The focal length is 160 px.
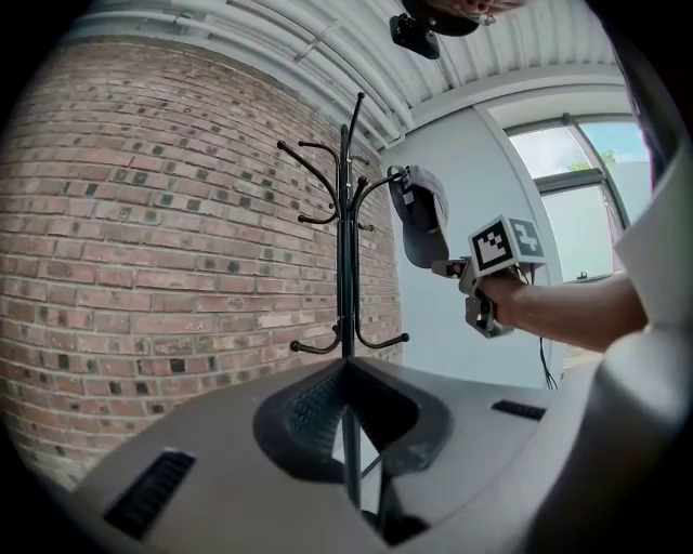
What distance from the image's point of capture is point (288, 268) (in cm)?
61.5

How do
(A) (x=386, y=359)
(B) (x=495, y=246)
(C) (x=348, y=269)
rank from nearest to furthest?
1. (B) (x=495, y=246)
2. (C) (x=348, y=269)
3. (A) (x=386, y=359)

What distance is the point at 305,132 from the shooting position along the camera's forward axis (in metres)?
0.77

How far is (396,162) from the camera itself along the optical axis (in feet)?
4.65

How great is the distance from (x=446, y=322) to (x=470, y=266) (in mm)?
1079

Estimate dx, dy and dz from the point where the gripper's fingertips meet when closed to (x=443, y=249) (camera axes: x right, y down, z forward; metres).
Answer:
(0.214, -0.116, 0.222)

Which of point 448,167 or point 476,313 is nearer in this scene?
point 476,313

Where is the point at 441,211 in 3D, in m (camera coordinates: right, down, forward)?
(0.217, -0.147, 0.321)

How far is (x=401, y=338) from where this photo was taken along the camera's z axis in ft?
1.18

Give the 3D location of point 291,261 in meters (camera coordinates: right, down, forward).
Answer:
(-0.206, -0.063, 0.630)

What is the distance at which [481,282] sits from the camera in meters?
0.20

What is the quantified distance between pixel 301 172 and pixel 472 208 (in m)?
1.19

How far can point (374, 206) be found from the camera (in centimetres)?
120.6

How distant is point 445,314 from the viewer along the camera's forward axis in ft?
3.52

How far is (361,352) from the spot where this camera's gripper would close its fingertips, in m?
0.83

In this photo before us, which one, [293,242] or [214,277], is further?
[293,242]

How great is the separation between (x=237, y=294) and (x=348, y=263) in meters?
0.36

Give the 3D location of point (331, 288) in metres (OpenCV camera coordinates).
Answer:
(-0.057, 0.053, 0.767)

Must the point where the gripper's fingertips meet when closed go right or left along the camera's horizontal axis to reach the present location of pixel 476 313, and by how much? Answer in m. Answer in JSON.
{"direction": "right", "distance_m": 0.203}

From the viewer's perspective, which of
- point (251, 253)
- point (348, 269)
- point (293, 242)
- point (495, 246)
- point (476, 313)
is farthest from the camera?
point (293, 242)

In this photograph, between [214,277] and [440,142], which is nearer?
[214,277]

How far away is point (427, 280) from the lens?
118.6cm

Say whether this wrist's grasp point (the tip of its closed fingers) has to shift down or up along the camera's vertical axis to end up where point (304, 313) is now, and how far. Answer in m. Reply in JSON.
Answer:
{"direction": "down", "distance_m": 0.092}

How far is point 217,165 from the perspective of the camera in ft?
1.42

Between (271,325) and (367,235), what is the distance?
0.81 meters

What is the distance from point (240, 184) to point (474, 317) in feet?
2.53

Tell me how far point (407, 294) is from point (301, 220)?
1.09m
